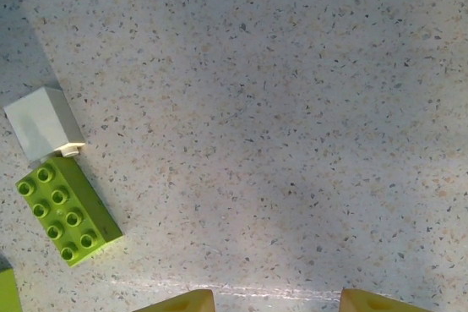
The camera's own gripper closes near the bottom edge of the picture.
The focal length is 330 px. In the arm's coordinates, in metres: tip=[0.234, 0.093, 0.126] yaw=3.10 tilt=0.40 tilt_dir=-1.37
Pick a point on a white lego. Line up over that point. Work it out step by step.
White lego: at (42, 120)
Spot straight below the gripper: (294, 226)
Offset right in the picture: about -0.155 m
Offset up in the picture: about 0.068 m
Picture right, in the arm's axes = (cos(yaw), sin(yaw)) = (cos(3.10), sin(3.10)) = (-0.999, 0.042)
Picture up, in the arm's axes = (-sin(yaw), cos(yaw)) = (-0.042, -0.999)
Move = offset right * picture right + offset up * picture up = -0.155 * (-0.999, 0.042) + 0.068 * (-0.042, -0.999) = (0.152, -0.074) m
Target = tip + move = (0.234, 0.093) + (0.152, -0.074) = (0.386, 0.019) m
Distance to move = sqrt(0.152^2 + (-0.074)^2) = 0.169 m
Lined up already (within 0.02 m)? 0.169 >= 0.02, so no
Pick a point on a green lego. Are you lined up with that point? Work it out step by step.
Green lego: at (76, 220)
Spot straight below the gripper: (294, 226)
Offset right in the picture: about -0.134 m
Offset up in the picture: about 0.005 m
Picture right, in the arm's axes = (cos(yaw), sin(yaw)) = (cos(3.10), sin(3.10)) = (-0.999, 0.042)
Picture up, in the arm's axes = (-sin(yaw), cos(yaw)) = (-0.042, -0.999)
Move = offset right * picture right + offset up * picture up = -0.134 * (-0.999, 0.042) + 0.005 * (-0.042, -0.999) = (0.134, -0.011) m
Target = tip + move = (0.234, 0.093) + (0.134, -0.011) = (0.368, 0.082) m
Distance to move = sqrt(0.134^2 + (-0.011)^2) = 0.134 m
Lined up (within 0.02 m)? 0.134 >= 0.02, so no
